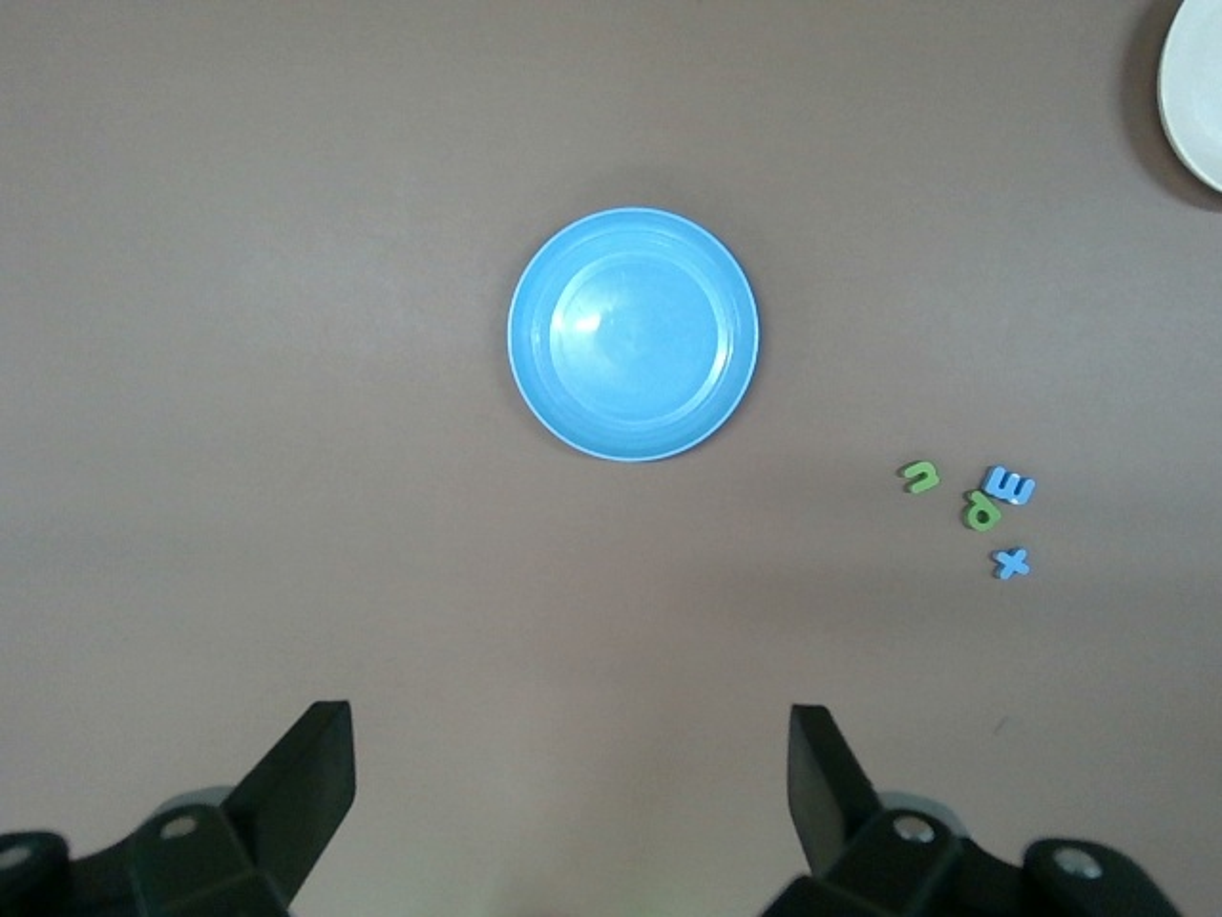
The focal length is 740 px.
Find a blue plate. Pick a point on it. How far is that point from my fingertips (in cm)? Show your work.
Where the fingertips would meet: at (570, 746), depth ≈ 16.4 cm
Blue plate: at (634, 323), depth ≈ 61.1 cm
Forward = object depth - fingertip depth = 61.1 - 16.4 = 44.7 cm
Right of the fingertips ≈ 2.5 cm
Down from the fingertips ≈ -18.0 cm
Total distance = sqrt(forward^2 + right^2 + down^2) = sqrt(44.7^2 + 2.5^2 + (-18.0)^2) = 48.3 cm
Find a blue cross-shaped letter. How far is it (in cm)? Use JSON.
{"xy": [1012, 562], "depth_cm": 62.5}
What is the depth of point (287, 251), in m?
0.616
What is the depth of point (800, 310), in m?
0.609
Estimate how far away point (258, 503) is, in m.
0.642
